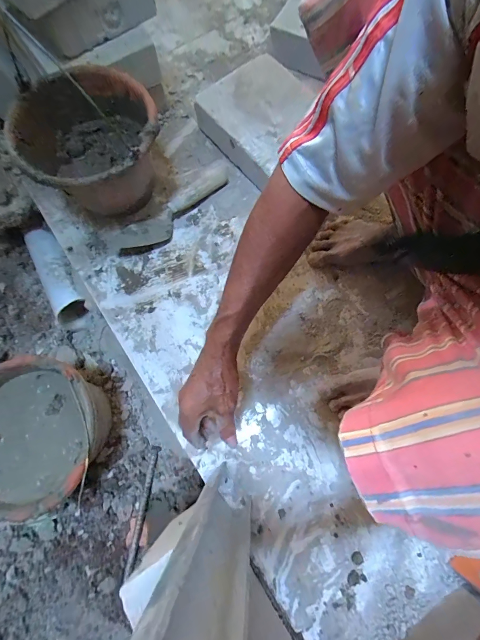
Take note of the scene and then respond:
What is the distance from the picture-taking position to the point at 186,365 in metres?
0.56

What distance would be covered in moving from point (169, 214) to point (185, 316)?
0.699 feet

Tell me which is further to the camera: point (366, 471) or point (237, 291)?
point (237, 291)

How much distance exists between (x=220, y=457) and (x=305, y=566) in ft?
0.67

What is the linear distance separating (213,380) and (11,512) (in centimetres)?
39.9

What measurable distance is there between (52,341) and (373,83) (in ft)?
2.53

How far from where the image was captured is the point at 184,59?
78.1cm

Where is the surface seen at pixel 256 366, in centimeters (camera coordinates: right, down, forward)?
(3.0, 8.4, 55.7)

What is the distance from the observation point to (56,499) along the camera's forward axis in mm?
464

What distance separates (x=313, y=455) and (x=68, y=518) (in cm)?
47.6

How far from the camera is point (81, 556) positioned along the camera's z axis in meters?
0.58

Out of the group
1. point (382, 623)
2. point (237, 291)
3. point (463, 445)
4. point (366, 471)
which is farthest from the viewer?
point (382, 623)

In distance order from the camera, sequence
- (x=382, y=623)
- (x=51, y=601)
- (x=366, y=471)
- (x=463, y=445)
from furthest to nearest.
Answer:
(x=51, y=601) → (x=382, y=623) → (x=366, y=471) → (x=463, y=445)

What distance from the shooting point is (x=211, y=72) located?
29.92 inches

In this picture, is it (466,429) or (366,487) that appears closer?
(466,429)

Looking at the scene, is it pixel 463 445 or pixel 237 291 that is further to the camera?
pixel 237 291

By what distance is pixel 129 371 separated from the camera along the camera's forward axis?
65.7 cm

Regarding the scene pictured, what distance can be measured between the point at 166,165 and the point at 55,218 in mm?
269

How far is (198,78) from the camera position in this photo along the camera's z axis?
75.8 centimetres

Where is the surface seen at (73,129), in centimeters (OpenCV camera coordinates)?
(-32.8, -37.5, 60.9)

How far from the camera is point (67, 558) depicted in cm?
57.3

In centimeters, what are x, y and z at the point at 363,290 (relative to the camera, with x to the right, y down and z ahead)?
(23.6, -5.7, 59.1)

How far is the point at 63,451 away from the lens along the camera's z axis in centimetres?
51.0
